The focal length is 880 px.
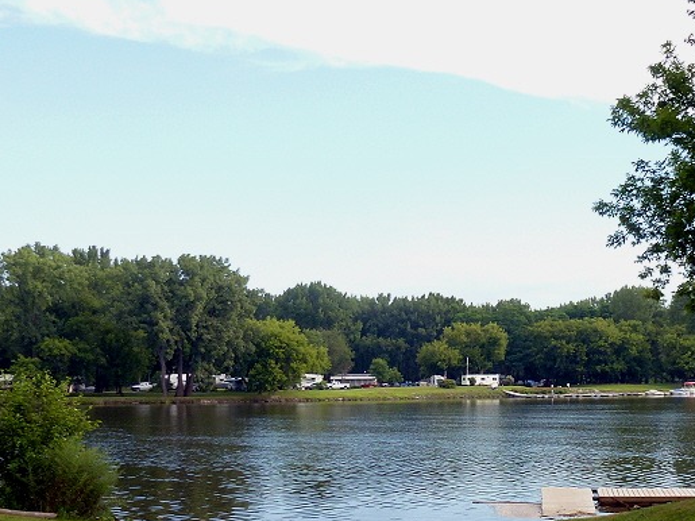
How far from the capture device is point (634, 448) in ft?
174

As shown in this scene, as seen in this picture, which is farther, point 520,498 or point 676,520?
point 520,498

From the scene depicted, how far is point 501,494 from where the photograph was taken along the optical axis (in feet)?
115

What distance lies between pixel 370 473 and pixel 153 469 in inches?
419

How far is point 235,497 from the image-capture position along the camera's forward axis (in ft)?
113

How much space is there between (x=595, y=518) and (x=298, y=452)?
99.9 ft

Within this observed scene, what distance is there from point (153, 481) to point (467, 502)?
1429 cm

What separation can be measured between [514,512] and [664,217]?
616 inches

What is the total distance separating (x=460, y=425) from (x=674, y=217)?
64.1 metres

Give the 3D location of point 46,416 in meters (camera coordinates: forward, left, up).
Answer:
(25.25, 8.57, -4.45)

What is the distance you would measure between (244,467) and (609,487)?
61.0 feet

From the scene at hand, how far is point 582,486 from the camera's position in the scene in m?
36.1

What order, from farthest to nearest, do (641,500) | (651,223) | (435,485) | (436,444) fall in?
1. (436,444)
2. (435,485)
3. (641,500)
4. (651,223)

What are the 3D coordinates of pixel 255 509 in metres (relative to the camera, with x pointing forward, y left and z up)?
(31.87, 3.33, -9.06)

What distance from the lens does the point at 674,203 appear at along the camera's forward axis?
16.1m

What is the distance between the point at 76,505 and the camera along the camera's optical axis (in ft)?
80.0

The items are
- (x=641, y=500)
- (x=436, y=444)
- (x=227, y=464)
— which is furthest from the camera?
(x=436, y=444)

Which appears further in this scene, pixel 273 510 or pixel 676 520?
pixel 273 510

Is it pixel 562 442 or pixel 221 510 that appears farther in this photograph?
pixel 562 442

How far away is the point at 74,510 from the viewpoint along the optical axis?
2433cm

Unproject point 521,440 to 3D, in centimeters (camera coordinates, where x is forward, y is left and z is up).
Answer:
(6044, -1208, -1251)

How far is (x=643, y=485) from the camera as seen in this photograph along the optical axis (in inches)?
1427

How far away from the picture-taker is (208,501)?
1311 inches
